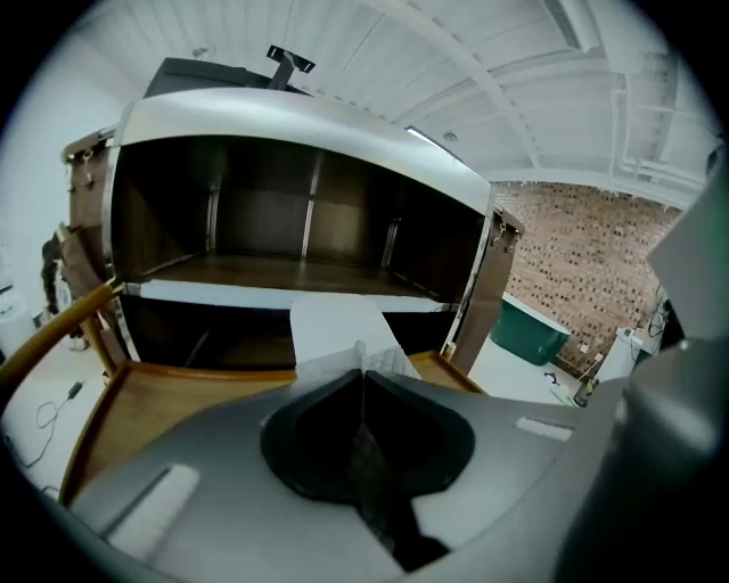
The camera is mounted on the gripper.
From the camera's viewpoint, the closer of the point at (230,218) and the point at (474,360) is the point at (230,218).
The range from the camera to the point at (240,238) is 21 in.
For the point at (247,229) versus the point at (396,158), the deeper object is the point at (247,229).
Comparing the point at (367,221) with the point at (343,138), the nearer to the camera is the point at (343,138).
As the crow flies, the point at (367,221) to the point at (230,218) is 21 in.
